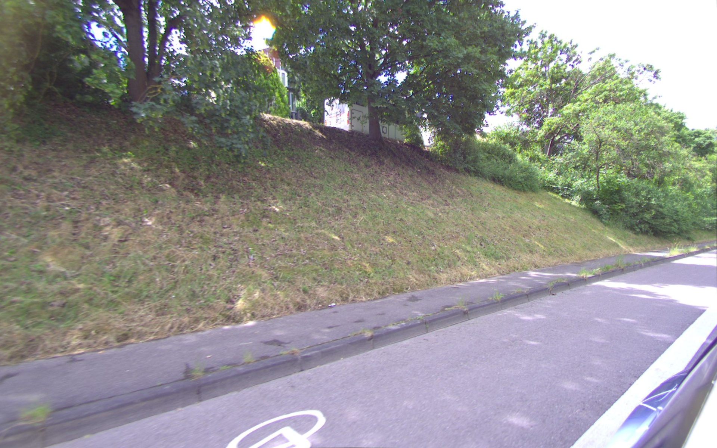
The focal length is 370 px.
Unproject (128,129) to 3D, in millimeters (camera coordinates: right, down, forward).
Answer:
(-5776, -2226, 9497)

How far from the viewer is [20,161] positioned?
6726 millimetres

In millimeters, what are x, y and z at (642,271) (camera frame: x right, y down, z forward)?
(8496, 1463, 10921)

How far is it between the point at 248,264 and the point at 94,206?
2844 mm

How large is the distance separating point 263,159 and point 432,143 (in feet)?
36.6

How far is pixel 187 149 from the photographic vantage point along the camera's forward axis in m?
9.77

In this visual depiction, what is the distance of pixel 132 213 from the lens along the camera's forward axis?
640 centimetres

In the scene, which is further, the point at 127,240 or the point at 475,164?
the point at 475,164

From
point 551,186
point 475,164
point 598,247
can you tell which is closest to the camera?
point 598,247

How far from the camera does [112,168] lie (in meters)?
7.57

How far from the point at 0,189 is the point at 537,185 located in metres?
23.1

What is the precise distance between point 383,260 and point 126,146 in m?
6.55

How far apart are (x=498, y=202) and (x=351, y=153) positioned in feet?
21.4

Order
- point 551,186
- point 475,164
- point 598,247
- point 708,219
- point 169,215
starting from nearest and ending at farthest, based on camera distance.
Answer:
point 169,215 < point 598,247 < point 475,164 < point 551,186 < point 708,219

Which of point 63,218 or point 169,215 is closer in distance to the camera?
point 63,218

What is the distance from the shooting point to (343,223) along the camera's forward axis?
8.87 metres

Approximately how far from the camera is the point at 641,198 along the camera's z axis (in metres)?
20.4

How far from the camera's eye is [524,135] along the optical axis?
26.4 m

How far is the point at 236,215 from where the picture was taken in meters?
7.51

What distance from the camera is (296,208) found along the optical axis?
8701 millimetres

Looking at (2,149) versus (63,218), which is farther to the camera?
(2,149)

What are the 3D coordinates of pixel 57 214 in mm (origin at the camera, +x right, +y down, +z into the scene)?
(-4654, -80, 5822)

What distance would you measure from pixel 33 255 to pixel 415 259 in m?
6.49
